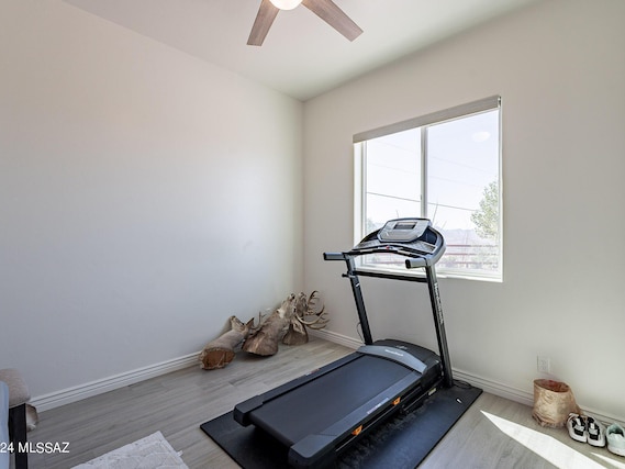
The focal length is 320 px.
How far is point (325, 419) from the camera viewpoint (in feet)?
6.04

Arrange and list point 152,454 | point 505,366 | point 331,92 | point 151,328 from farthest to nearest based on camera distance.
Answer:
point 331,92 → point 151,328 → point 505,366 → point 152,454

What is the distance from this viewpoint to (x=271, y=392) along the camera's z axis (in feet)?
7.14

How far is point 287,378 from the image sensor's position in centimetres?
281

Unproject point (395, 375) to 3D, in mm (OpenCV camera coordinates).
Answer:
(601, 1007, 2280)

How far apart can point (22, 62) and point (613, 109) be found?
398 centimetres

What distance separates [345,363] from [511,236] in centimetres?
162

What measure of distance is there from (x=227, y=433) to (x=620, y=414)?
2479 mm

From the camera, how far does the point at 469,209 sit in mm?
2734

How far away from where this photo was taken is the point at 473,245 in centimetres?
270

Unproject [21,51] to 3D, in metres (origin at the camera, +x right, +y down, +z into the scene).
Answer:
(-2.02, -1.27, 2.32)

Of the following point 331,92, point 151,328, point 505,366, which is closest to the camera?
point 505,366

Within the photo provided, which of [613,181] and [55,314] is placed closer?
[613,181]

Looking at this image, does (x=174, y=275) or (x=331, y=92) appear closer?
(x=174, y=275)

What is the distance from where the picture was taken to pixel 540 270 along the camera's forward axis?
2262 mm

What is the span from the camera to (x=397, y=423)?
209 centimetres

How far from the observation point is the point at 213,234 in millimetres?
3329

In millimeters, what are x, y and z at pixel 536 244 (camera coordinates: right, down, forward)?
(1638, 72, 2281)

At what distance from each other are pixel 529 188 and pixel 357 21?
6.11 ft

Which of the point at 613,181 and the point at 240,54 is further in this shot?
the point at 240,54

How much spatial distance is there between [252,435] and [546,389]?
6.45ft

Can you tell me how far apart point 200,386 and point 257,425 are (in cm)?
106

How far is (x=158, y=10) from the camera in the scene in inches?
98.2
